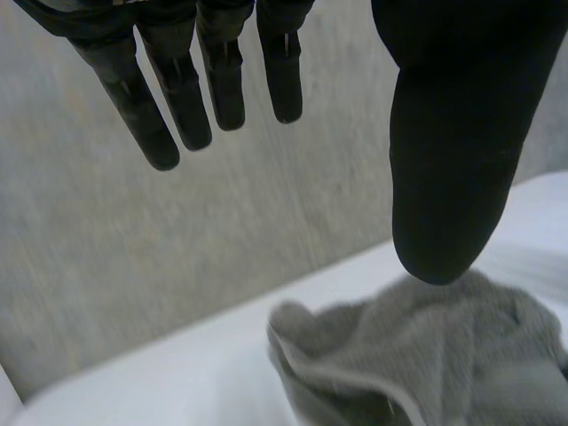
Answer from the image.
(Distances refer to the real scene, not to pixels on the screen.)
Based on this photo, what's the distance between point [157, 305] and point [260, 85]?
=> 17.6 inches
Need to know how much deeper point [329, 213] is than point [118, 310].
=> 3.7 inches
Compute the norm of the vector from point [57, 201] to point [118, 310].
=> 8.4 inches
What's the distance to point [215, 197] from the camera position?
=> 25.3 inches
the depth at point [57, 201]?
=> 22.5 inches
